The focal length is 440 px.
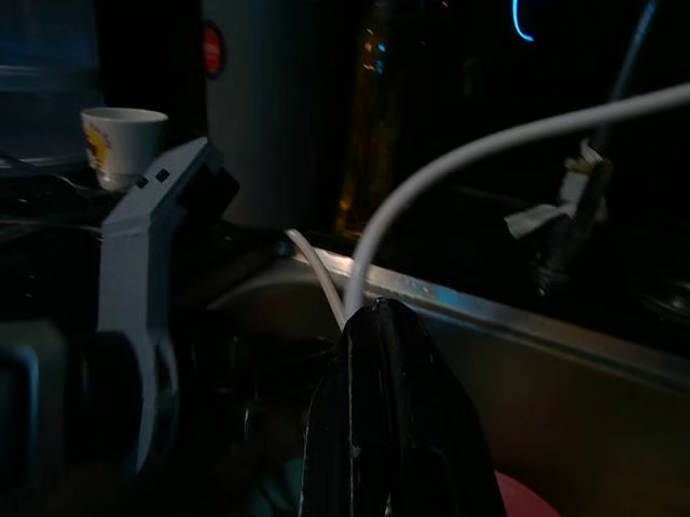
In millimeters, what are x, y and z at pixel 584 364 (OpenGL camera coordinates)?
(190, -89, -344)

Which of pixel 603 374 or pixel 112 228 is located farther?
pixel 603 374

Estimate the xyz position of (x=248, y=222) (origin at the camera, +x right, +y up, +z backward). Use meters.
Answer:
(-0.093, 0.029, -0.429)

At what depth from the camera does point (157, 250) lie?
15.7 cm

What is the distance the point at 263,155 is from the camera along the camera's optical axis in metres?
0.399

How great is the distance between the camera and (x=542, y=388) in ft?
1.185

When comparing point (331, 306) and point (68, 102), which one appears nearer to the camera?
point (331, 306)

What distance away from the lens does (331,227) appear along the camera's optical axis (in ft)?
1.504

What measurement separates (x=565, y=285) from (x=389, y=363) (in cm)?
36.3

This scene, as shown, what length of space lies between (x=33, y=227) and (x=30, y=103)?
192mm

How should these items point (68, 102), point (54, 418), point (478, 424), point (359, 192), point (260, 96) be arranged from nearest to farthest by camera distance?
point (478, 424), point (54, 418), point (260, 96), point (359, 192), point (68, 102)

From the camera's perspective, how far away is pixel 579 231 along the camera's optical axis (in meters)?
0.331

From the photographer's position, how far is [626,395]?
0.335 m

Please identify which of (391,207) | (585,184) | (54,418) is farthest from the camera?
(585,184)

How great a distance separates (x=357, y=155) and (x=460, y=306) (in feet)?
0.553

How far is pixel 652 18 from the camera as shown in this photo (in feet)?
0.994

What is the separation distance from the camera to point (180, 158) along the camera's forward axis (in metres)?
0.171

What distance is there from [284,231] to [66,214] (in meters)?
0.205

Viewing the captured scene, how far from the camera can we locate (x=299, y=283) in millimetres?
414

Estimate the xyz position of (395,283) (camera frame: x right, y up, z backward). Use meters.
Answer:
(0.047, -0.030, -0.406)

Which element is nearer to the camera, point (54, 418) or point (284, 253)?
point (54, 418)

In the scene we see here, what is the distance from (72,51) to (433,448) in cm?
61.5
